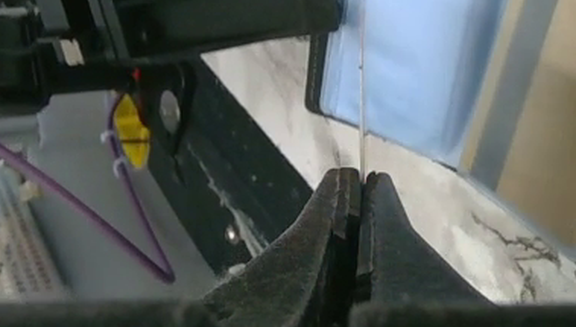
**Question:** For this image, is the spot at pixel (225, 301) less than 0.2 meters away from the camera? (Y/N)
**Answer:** Y.

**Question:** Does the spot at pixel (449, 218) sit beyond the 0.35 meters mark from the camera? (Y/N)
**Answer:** N.

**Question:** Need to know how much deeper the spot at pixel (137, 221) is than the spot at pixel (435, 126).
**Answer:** 0.325 meters.

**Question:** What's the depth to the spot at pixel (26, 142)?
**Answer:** 0.847 meters.

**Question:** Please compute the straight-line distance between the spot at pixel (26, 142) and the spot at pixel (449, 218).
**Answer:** 0.697 meters.

